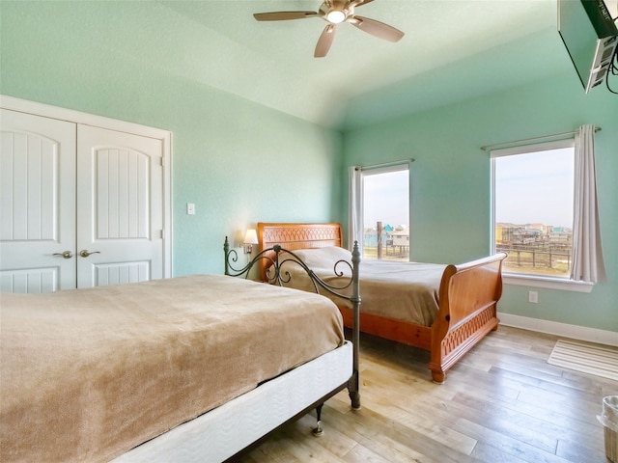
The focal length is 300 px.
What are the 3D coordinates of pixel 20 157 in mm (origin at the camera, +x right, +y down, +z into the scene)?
(-2217, -568, 2311)

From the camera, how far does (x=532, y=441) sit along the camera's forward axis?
1.64m

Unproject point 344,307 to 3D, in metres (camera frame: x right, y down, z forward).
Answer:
(0.35, 0.75, 2.98)

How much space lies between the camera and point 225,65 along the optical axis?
330 cm

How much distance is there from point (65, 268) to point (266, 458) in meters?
2.25

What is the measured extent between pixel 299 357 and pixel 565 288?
130 inches

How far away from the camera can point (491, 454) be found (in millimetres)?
1539

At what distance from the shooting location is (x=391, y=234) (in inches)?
186

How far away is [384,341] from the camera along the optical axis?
3129mm

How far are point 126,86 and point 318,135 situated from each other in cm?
273

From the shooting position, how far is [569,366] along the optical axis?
99.3 inches

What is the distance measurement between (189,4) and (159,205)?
1830mm

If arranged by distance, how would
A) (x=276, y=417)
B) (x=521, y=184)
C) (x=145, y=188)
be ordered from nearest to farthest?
1. (x=276, y=417)
2. (x=145, y=188)
3. (x=521, y=184)

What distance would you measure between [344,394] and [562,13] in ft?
8.57

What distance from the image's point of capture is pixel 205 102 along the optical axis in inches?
133

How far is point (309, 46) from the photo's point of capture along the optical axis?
322 centimetres

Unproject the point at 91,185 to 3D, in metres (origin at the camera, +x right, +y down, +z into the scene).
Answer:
(-1.91, -0.40, 2.64)

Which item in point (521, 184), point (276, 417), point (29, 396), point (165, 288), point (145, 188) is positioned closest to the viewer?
point (29, 396)

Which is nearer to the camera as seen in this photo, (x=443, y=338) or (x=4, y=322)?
(x=4, y=322)

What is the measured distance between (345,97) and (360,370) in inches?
149

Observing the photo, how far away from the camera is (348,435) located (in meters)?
1.67

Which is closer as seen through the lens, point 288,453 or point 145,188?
point 288,453

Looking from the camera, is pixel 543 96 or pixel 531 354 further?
pixel 543 96
